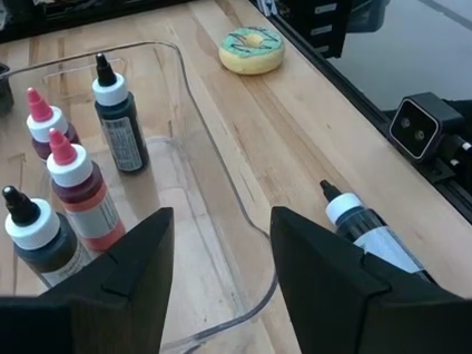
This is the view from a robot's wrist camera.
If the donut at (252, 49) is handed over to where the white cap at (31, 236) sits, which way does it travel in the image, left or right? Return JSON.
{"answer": "left"}
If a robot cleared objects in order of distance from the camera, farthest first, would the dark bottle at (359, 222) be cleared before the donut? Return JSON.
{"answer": "no"}
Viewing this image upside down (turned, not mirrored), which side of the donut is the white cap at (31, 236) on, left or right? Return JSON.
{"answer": "right"}
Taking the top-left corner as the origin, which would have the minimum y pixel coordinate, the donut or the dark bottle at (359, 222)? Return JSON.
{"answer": "the donut"}
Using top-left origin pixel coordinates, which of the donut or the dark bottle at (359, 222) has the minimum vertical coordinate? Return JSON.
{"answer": "the donut"}
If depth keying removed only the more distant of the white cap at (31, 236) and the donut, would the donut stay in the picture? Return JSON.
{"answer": "no"}
